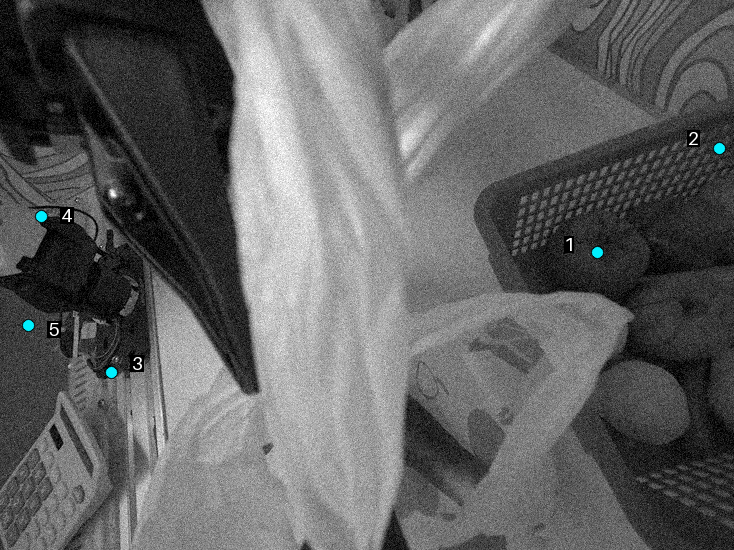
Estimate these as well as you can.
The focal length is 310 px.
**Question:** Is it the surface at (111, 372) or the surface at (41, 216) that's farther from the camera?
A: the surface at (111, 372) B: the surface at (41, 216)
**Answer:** A: the surface at (111, 372)

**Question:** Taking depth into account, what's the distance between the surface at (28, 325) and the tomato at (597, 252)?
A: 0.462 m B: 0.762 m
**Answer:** B: 0.762 m

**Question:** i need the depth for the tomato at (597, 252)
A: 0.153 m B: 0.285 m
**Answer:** B: 0.285 m

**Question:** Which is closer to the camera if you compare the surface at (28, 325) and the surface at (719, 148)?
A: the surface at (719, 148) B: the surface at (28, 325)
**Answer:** A: the surface at (719, 148)

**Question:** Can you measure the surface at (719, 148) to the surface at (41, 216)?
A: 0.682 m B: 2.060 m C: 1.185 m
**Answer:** A: 0.682 m

